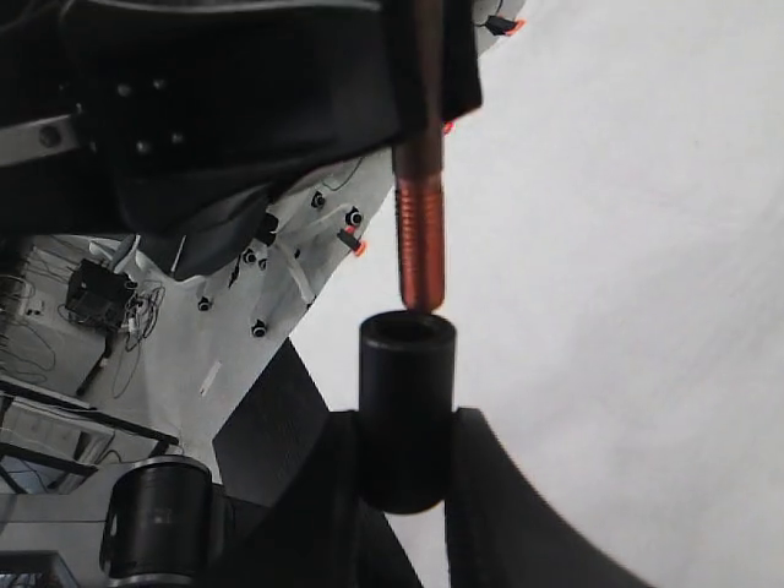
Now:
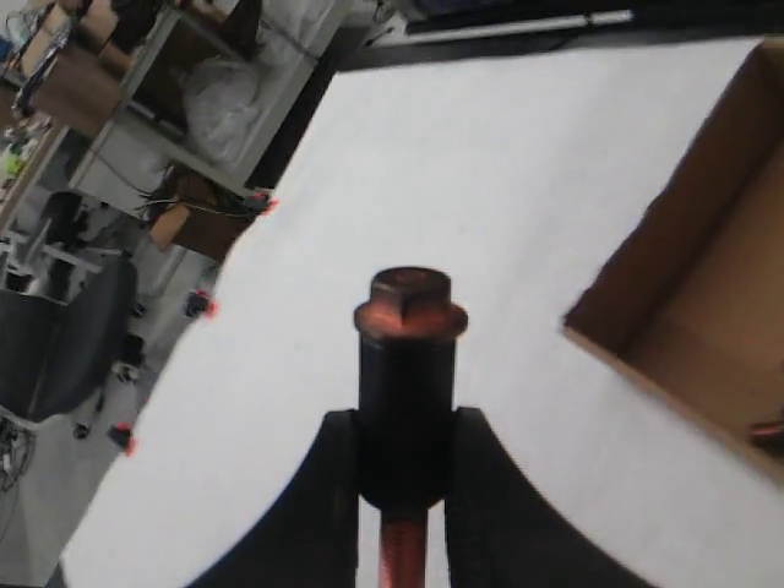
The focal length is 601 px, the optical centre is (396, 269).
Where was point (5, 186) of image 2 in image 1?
hidden
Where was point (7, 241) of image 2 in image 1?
hidden
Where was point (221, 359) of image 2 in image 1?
[469, 164]
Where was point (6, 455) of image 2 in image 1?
[131, 319]
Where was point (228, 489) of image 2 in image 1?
[493, 265]
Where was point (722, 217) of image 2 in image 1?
out of view
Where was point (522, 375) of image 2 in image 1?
out of view
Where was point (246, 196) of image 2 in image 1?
hidden
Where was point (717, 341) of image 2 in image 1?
out of view
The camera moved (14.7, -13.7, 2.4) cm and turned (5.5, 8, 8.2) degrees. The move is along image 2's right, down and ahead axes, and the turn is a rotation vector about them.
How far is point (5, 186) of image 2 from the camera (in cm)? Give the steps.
In image 1: hidden, so can't triangulate
Depth ≈ 277.1 cm
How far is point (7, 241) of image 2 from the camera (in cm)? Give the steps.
In image 1: hidden, so can't triangulate
Depth ≈ 271.9 cm
